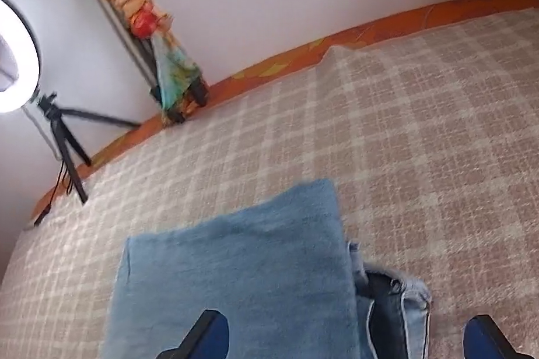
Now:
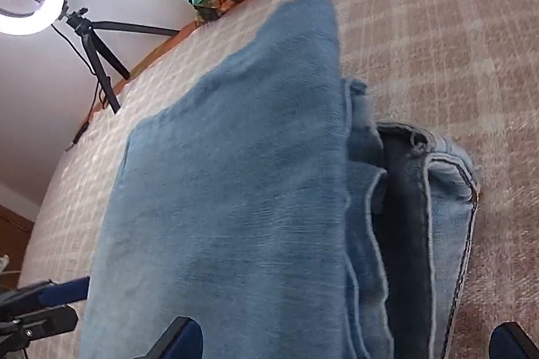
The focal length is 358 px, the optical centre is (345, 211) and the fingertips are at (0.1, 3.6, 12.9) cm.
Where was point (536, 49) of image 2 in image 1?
[470, 182]
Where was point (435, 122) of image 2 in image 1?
[395, 248]
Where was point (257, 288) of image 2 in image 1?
out of view
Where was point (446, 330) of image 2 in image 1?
out of view
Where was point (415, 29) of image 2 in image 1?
[373, 162]
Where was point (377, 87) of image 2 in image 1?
[347, 217]
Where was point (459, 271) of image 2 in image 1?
[422, 357]
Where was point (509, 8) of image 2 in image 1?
[449, 142]
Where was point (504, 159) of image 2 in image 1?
[447, 275]
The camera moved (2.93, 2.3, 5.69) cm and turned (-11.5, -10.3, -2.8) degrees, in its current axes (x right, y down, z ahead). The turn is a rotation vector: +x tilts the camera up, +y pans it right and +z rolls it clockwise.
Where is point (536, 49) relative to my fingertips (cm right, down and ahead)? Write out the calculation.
Same point in image 1: (470, 182)
Lens distortion: too large to triangulate
Estimated depth ≈ 14.9 cm
Right of the camera ≈ 9.7 cm
Down from the camera ≈ -8.3 cm
Offset = (right, down, depth) − fingertips = (9.7, -8.3, 14.9) − (0.1, 3.6, 12.9) = (9.6, -11.9, 2.0) cm
If I closed now, would that point be between the fingertips? no
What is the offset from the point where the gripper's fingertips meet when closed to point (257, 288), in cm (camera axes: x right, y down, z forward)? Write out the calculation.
Same point in image 1: out of view, so can't triangulate
Estimated depth ≈ 11.4 cm
Right of the camera = (x − centre x) × depth ÷ focal length = (257 − 345) × 11.4 ÷ 358 = -2.8 cm
Down from the camera = (y − centre y) × depth ÷ focal length = (288 − 211) × 11.4 ÷ 358 = 2.5 cm
Offset = (right, down, depth) − fingertips = (-2.8, 2.5, 11.4) − (0.1, 3.6, 12.9) = (-2.9, -1.1, -1.5) cm
If I closed now, would that point be between the fingertips? maybe
